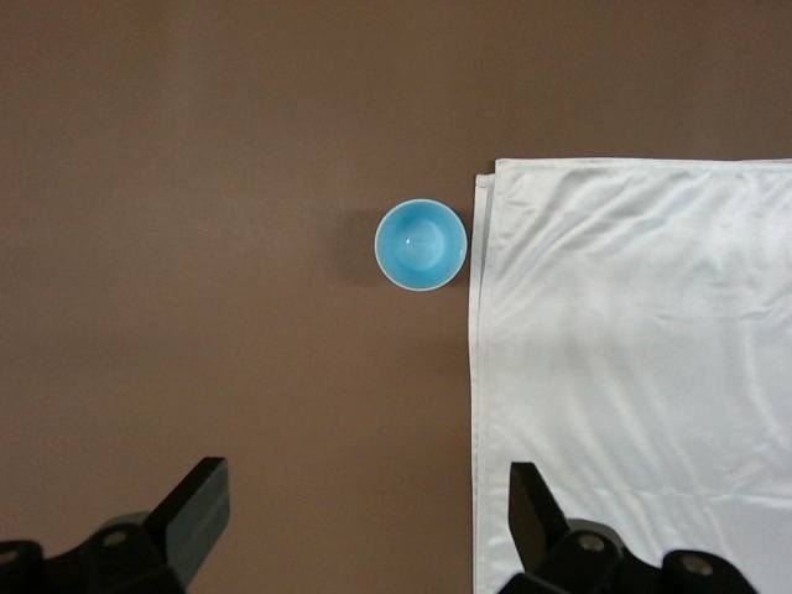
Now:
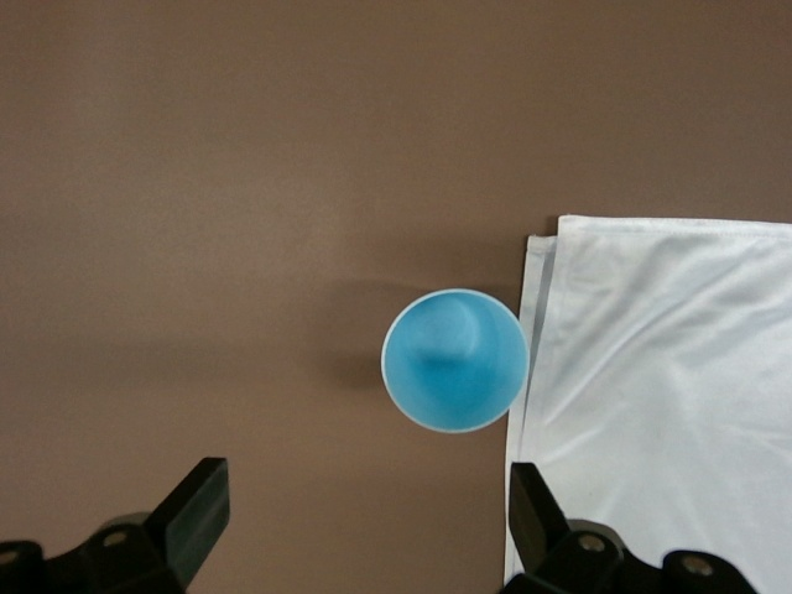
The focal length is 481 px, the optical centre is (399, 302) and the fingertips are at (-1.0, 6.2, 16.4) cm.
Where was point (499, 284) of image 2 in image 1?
[458, 208]
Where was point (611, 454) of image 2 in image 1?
[541, 327]
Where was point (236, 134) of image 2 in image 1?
[276, 114]
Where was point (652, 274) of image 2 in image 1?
[562, 197]
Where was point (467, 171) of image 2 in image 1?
[432, 131]
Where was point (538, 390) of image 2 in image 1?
[488, 281]
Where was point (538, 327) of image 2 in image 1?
[486, 237]
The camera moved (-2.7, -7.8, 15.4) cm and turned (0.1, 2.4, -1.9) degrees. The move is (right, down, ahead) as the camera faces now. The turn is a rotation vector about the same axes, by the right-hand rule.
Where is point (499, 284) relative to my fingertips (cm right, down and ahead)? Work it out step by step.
In image 1: (458, 208)
Lens distortion: small
Without the rotation = (458, 208) rotated by (-0.1, -2.4, 1.9) degrees = (441, 211)
Parallax in y = 211 - 284 = -73 px
Pixels from centre = 211 - 302 = -91 px
Depth = (focal length * move down - pixels from centre * move ahead) / parallax = (481 * (-7.8) - (-91) * 15.4) / (-73) = (-3751.8 - (-1401.4)) / (-73) = -2350.4 / (-73) = 32.2 cm
Right of the camera = (x - centre x) * depth / focal length = (499 - 399) * 32.2 / 481 = 6.7 cm
Down from the camera = (y - centre y) * depth / focal length = (284 - 302) * 32.2 / 481 = -1.2 cm
From the fingertips = (right, down, depth) - fingertips = (6.7, -1.2, 32.2) - (-1.0, 6.2, 16.4) = (7.7, -7.4, 15.8) cm
Between the fingers? no
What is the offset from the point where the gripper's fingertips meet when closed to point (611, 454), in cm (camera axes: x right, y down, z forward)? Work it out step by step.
In image 1: (541, 327)
Lens distortion: small
Without the rotation = (541, 327) rotated by (-0.1, -2.4, 1.9) degrees = (518, 332)
Parallax in y = 332 - 454 = -122 px
Pixels from centre = 332 - 302 = 30 px
Depth = (focal length * move down - pixels from centre * move ahead) / parallax = (481 * (-7.8) - 30 * 15.4) / (-122) = (-3751.8 - 462) / (-122) = -4213.8 / (-122) = 34.5 cm
Right of the camera = (x - centre x) * depth / focal length = (611 - 399) * 34.5 / 481 = 15.2 cm
Down from the camera = (y - centre y) * depth / focal length = (454 - 302) * 34.5 / 481 = 10.9 cm
From the fingertips = (right, down, depth) - fingertips = (15.2, 10.9, 34.5) - (-1.0, 6.2, 16.4) = (16.2, 4.7, 18.1) cm
Between the fingers? no
